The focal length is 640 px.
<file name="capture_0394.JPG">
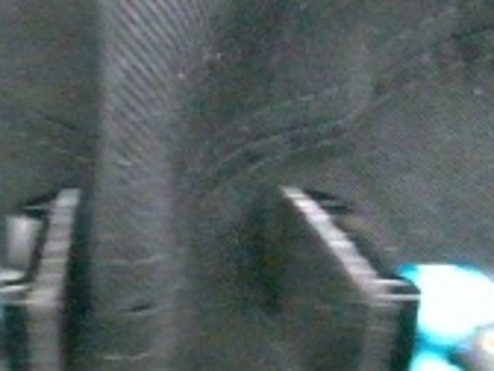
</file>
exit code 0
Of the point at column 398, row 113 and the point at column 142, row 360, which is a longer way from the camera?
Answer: point at column 398, row 113
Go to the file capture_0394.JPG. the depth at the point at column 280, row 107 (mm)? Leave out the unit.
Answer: 99
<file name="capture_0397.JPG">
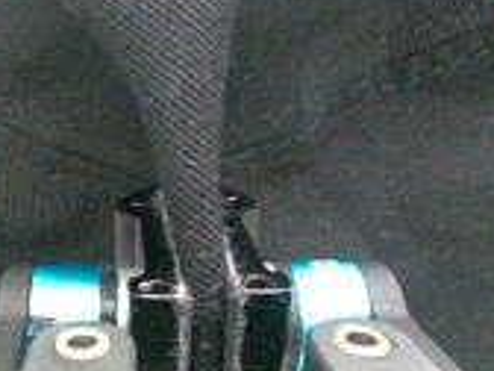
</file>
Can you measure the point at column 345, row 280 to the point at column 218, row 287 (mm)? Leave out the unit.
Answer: 16
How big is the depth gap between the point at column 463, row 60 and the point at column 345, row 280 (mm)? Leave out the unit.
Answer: 27
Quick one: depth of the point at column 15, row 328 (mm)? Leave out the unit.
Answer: 73
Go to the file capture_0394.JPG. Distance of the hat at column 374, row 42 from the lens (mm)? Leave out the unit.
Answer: 105
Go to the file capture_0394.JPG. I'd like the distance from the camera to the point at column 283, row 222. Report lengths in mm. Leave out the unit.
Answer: 91
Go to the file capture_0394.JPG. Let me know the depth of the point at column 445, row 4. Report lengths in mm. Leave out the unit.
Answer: 107
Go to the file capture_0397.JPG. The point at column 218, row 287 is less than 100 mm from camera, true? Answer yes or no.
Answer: Yes.
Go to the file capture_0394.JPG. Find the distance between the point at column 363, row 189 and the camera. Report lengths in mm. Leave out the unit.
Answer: 109
